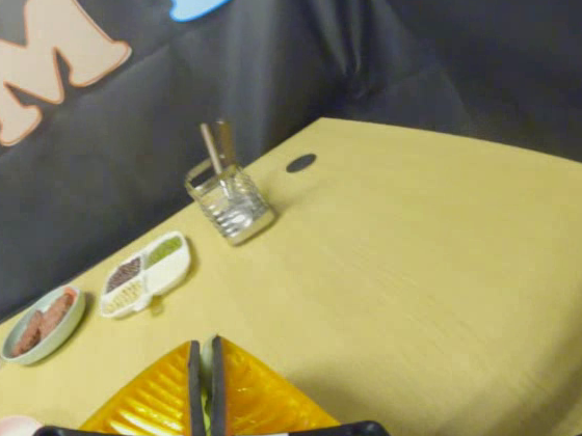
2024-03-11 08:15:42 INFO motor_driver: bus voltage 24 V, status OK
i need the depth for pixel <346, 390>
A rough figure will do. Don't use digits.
two hundred thirteen millimetres

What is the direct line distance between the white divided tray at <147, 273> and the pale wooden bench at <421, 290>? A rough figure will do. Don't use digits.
three hundred eighty-one millimetres

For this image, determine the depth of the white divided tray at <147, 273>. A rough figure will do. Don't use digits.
four hundred sixty-eight millimetres

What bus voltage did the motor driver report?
The motor driver reported a bus voltage of 24 V.

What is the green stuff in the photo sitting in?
The green stuff on the table is in one section of the white divided dish.

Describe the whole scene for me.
A pale wooden table stands in front of a dark cloth-like backdrop with part of a large letter on it. On the table are a bowl of reddish-brown items, a white dish split into sections, and a clear container holding upright sticks or utensils. Orange gripper fingers reach in from the bottom edge.

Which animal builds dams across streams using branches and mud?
The beaver

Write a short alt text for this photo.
A wrist camera view of a pale wooden table with a divided dish, a bowl and a glass container, with orange gripper fingers at the bottom.

